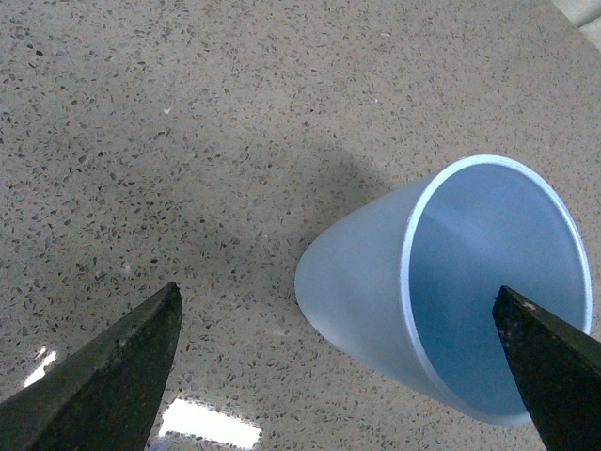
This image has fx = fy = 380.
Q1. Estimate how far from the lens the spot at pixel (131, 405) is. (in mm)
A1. roughly 75 mm

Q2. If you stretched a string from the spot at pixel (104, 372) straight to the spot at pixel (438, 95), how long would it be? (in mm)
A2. roughly 256 mm

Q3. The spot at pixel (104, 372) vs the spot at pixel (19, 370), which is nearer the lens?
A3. the spot at pixel (104, 372)

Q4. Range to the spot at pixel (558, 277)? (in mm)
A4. roughly 129 mm

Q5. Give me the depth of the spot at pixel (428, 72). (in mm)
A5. roughly 255 mm

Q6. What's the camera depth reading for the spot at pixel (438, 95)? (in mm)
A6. roughly 256 mm

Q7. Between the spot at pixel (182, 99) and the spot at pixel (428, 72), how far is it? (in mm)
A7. roughly 167 mm

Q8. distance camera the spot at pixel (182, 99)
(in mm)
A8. roughly 182 mm

